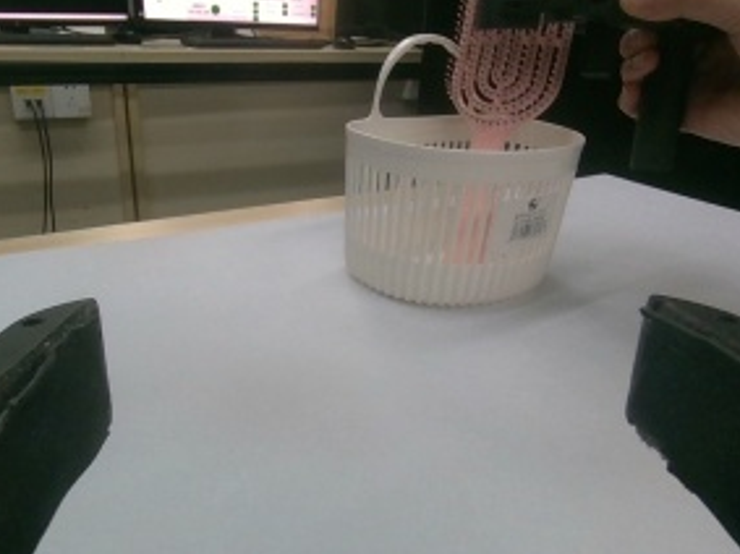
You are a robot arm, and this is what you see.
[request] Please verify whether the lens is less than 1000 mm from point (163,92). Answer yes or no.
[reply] no
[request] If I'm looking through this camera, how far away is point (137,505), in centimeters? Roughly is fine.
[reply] 20 cm
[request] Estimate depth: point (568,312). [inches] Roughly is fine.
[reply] 15 in
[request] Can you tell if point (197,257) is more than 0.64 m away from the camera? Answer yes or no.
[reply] no
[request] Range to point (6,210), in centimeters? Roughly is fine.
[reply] 128 cm
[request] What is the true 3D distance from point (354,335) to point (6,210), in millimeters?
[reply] 1302 mm
